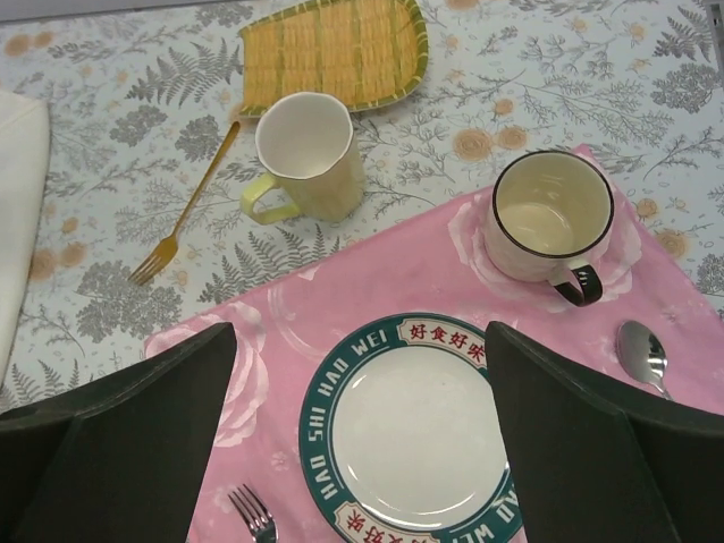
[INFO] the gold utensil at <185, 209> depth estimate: 48.3 cm
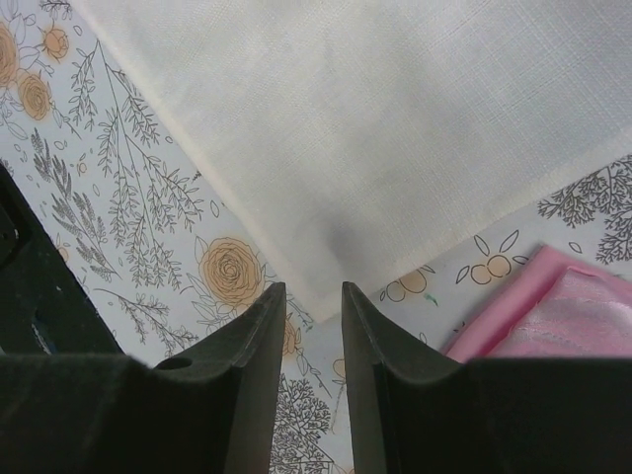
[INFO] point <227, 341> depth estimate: 8.8 cm
